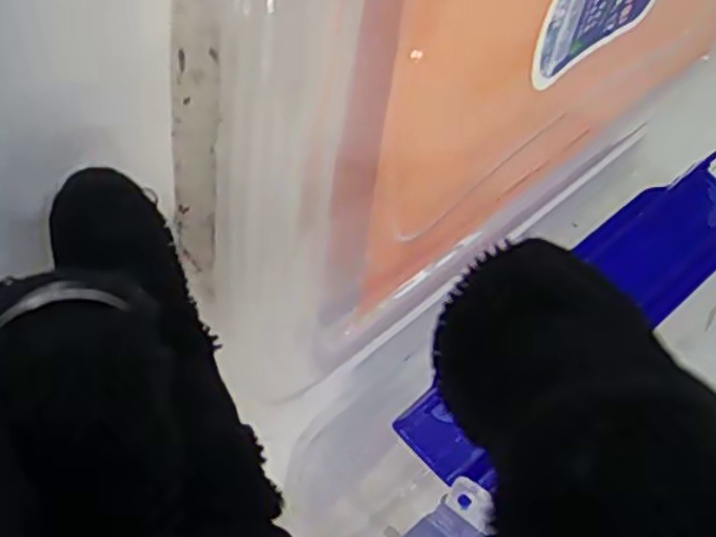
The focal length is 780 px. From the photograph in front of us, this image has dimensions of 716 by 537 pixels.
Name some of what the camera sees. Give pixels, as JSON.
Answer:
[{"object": "lid", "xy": [488, 33]}]

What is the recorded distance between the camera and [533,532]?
0.09 m

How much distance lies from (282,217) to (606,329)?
7.8cm

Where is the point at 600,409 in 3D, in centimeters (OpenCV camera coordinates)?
(2.4, 1.5, 9.1)

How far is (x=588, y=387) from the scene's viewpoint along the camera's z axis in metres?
0.10

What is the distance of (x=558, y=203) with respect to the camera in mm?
291

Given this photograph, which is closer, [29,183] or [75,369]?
[75,369]

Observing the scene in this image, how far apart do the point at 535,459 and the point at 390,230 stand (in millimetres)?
122

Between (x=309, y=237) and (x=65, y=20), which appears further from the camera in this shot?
(x=309, y=237)

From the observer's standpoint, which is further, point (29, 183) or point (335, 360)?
point (335, 360)

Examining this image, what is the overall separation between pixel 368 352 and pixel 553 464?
5.98 inches

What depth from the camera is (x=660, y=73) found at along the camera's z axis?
11.83 inches

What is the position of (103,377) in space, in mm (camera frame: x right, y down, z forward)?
(-27, 12, 81)

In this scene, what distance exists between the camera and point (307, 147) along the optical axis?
0.529 feet

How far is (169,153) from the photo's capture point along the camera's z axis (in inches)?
5.08

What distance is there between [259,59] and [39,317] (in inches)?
2.71

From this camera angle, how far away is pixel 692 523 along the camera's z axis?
8.2 cm

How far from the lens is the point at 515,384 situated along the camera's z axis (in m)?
0.10
